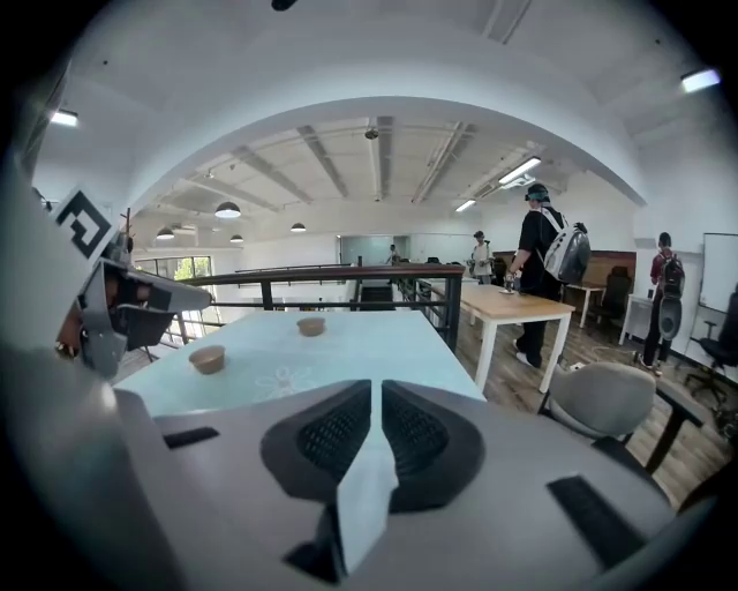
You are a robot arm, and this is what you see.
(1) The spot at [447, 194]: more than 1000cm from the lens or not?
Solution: no
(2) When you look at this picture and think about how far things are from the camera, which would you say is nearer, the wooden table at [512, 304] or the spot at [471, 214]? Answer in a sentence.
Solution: Between the wooden table at [512, 304] and the spot at [471, 214], the one closer to the camera is the wooden table at [512, 304].
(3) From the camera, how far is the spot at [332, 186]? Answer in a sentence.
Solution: The picture puts the spot at [332, 186] at a depth of 498cm.
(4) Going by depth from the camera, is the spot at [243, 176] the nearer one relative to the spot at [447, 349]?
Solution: no
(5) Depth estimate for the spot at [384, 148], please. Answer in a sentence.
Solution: Relative to the camera, the spot at [384, 148] sits at a depth of 315cm.
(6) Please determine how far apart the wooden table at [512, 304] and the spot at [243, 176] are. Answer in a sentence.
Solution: The straight-line distance between the wooden table at [512, 304] and the spot at [243, 176] is 589cm.
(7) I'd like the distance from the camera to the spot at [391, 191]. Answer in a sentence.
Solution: Looking through the camera, the spot at [391, 191] is about 537cm away.
